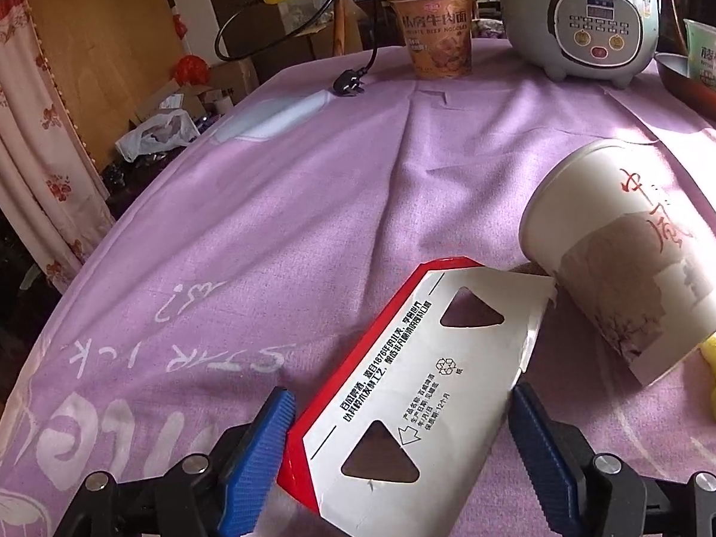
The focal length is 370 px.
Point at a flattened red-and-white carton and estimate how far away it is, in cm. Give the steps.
Position in the image: (420, 391)
Edge pixels: (346, 357), (498, 432)
Size in pixels = √((498 - 346)² + (432 - 357)²) = 169 px
True size ≈ 5.6 cm
Distance = focal length · true size / size in pixels = 370 · 5.6 / 169 = 12.3 cm
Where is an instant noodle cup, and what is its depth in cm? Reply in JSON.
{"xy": [441, 36], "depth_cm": 36.4}
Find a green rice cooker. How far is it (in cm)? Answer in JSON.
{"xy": [581, 9], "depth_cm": 27.2}
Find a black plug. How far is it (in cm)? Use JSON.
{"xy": [348, 87], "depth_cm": 41.0}
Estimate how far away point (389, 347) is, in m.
0.125
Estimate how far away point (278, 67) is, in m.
1.810
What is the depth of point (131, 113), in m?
1.381
